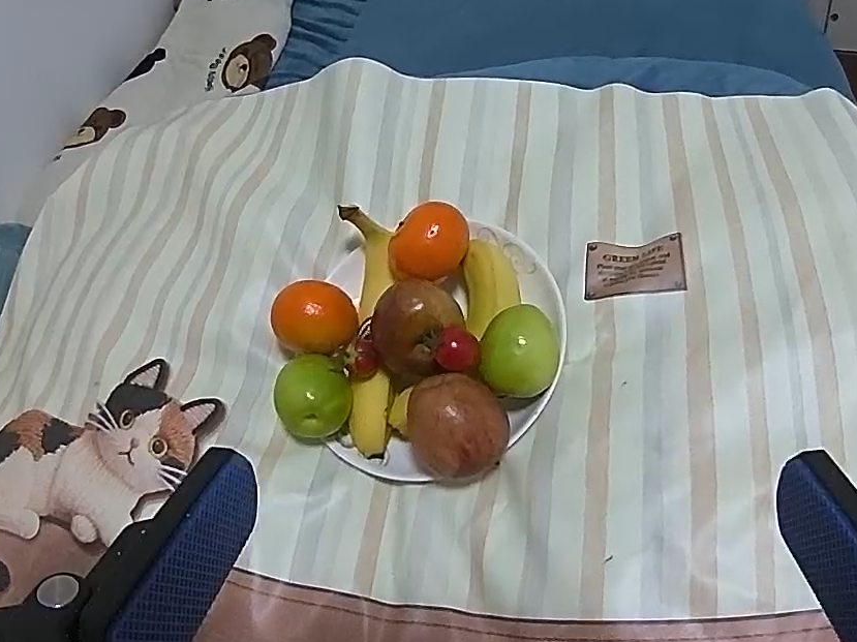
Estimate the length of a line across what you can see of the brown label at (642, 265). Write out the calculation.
True span: about 7.7 cm
Edges: (585, 272), (683, 261)
Apparent span = sqrt((683 - 585)^2 + (272 - 261)^2) = 99 px
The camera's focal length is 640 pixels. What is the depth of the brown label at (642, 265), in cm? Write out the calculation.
Distance from the camera = focal length * true span / apparent span = 640 * 7.7 / 99 = 49.8 cm
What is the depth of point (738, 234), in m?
0.482
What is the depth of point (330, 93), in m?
0.609
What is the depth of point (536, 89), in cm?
61.9
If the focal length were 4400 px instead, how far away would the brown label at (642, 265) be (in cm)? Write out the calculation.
Distance from the camera = focal length * true span / apparent span = 4400 * 7.7 / 99 = 342.2 cm
